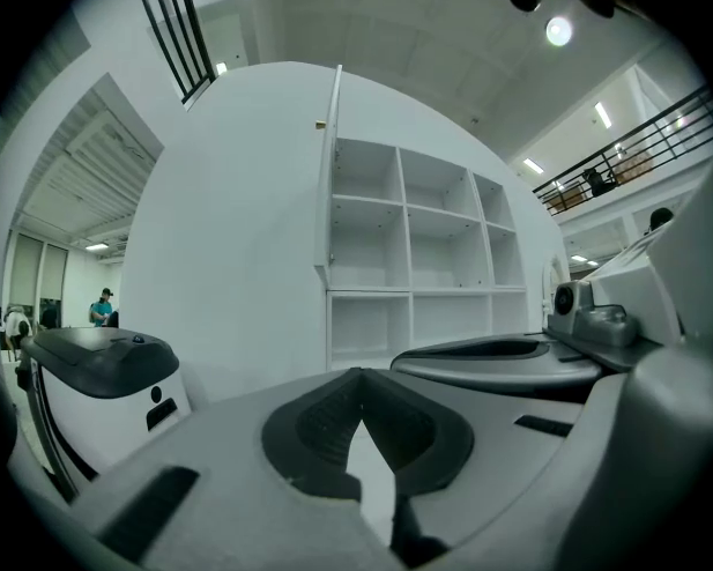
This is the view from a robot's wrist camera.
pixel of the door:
(326, 198)
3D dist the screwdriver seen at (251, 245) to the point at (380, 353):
Not in this picture.
